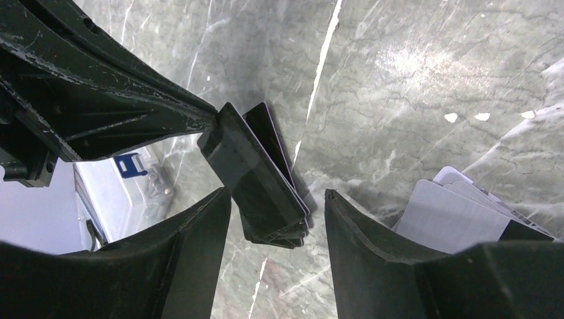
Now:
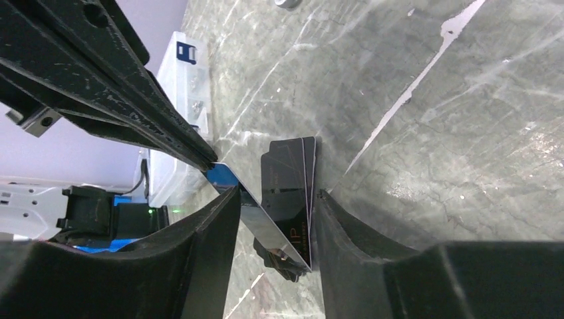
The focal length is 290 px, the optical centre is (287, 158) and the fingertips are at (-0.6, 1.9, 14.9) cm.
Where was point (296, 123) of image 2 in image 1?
[239, 99]
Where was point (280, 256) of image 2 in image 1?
[277, 233]
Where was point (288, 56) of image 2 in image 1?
[204, 41]
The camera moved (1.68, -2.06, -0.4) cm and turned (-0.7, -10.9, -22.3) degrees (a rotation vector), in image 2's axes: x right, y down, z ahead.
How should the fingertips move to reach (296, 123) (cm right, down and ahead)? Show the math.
Same point in image 1: (239, 99)
Lens distortion: small
Without the rotation = (239, 99) rotated by (0.7, 10.9, 22.3) degrees = (320, 93)
Parallax in y = 93 - 123 = -30 px
Pixels from centre = 93 - 158 = -65 px
Depth = (focal length * move down - pixels from centre * move ahead) / parallax = (290 * (-2.06) - (-65) * (-0.4)) / (-30) = (-597.4 - 26) / (-30) = -623.4 / (-30) = 20.8 cm
Right of the camera = (x - centre x) * depth / focal length = (296 - 287) * 20.8 / 290 = 0.6 cm
Down from the camera = (y - centre y) * depth / focal length = (123 - 158) * 20.8 / 290 = -2.5 cm
Offset = (right, down, depth) - fingertips = (0.6, -2.5, 20.8) - (-0.6, 1.9, 14.9) = (1.2, -4.4, 5.9) cm
Between the fingers? no
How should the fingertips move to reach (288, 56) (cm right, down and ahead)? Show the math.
Same point in image 1: (204, 41)
Lens distortion: small
Without the rotation = (204, 41) rotated by (0.7, 10.9, 22.3) degrees = (309, 27)
Parallax in y = 27 - 56 = -29 px
Pixels from centre = 27 - 158 = -131 px
Depth = (focal length * move down - pixels from centre * move ahead) / parallax = (290 * (-2.06) - (-131) * (-0.4)) / (-29) = (-597.4 - 52.4) / (-29) = -649.8 / (-29) = 22.4 cm
Right of the camera = (x - centre x) * depth / focal length = (288 - 287) * 22.4 / 290 = 0.1 cm
Down from the camera = (y - centre y) * depth / focal length = (56 - 158) * 22.4 / 290 = -7.9 cm
Offset = (right, down, depth) - fingertips = (0.1, -7.9, 22.4) - (-0.6, 1.9, 14.9) = (0.7, -9.8, 7.5) cm
Between the fingers? no
